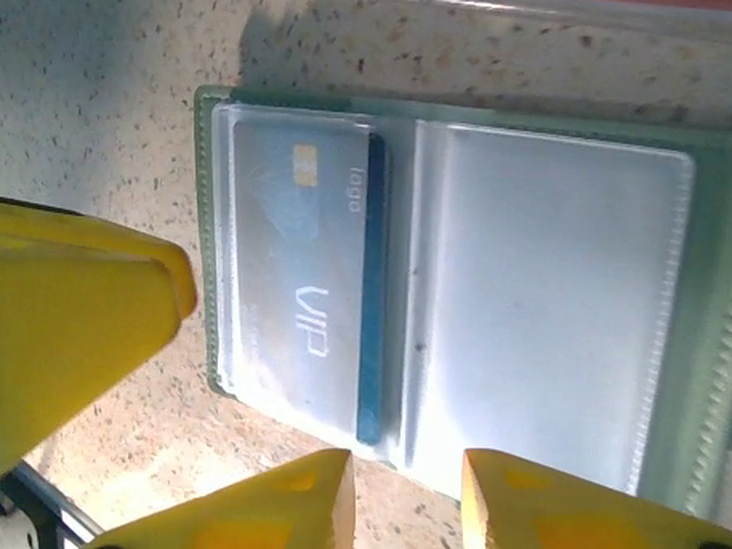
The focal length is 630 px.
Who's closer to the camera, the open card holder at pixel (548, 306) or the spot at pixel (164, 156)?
the open card holder at pixel (548, 306)
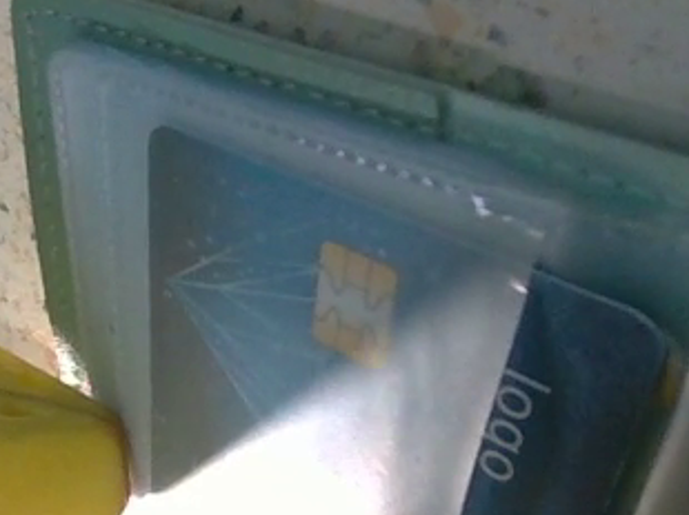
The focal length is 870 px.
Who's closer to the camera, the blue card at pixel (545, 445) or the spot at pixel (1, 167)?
the blue card at pixel (545, 445)
